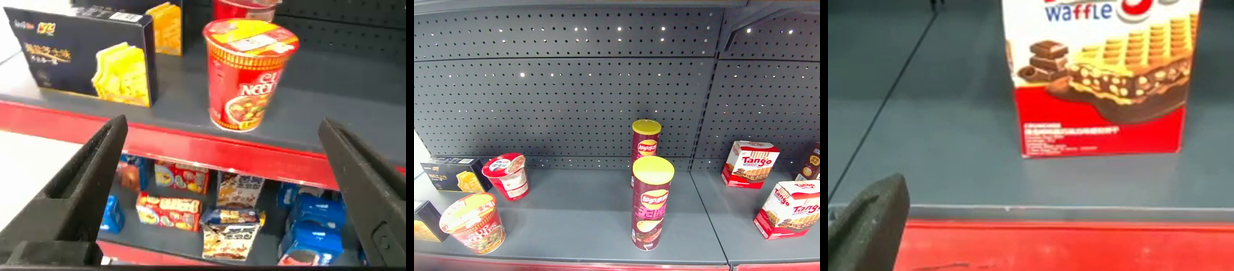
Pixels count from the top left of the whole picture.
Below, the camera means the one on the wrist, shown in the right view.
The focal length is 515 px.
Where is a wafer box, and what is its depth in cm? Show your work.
Position in the image: (1107, 37)
Endpoints: (1006, 42), (1195, 42)
Apparent size = 1195 - 1006 = 189 px
Real size: about 10.9 cm
Distance = focal length * real size / apparent size = 515 * 10.9 / 189 = 29.7 cm
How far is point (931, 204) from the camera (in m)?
0.299
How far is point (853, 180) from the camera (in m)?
0.315
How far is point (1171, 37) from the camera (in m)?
0.297
